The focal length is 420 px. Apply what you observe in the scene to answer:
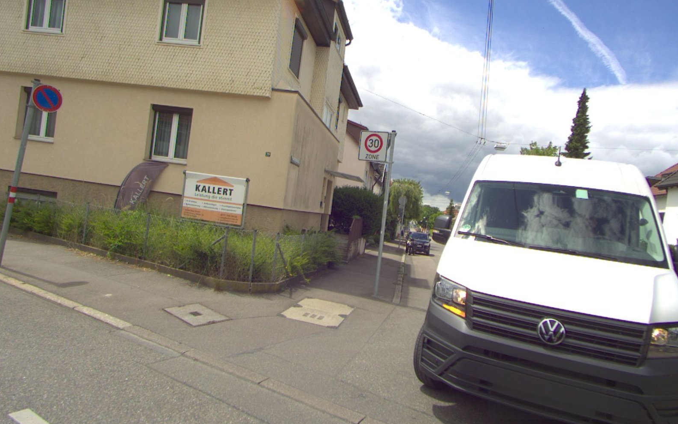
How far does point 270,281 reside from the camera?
7.28 m

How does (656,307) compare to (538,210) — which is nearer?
(656,307)

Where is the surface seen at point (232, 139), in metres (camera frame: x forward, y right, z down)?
(10.69, -2.66, -1.74)

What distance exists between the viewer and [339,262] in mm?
11788

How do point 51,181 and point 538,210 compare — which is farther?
point 51,181

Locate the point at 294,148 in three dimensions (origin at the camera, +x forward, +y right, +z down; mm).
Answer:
(10649, -1108, -1532)

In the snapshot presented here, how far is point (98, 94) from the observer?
11323mm

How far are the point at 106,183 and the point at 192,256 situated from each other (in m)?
5.67

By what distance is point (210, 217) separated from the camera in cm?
938

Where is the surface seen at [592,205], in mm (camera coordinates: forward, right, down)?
(5028, 3051, -71)

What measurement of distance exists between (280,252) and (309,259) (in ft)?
4.38

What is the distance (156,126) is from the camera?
11.3 metres

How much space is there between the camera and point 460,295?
3524 mm

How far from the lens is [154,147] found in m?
11.3

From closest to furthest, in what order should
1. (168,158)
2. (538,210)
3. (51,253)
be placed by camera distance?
1. (538,210)
2. (51,253)
3. (168,158)

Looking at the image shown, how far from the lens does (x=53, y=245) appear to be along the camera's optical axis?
920cm

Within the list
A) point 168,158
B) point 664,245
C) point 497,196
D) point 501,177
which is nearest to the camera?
point 664,245

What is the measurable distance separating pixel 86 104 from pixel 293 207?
238 inches

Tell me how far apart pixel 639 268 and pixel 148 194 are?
34.6 ft

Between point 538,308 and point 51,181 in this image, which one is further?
point 51,181

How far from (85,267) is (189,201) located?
264 cm

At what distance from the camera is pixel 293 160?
1059 cm

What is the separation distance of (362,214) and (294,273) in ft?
34.8
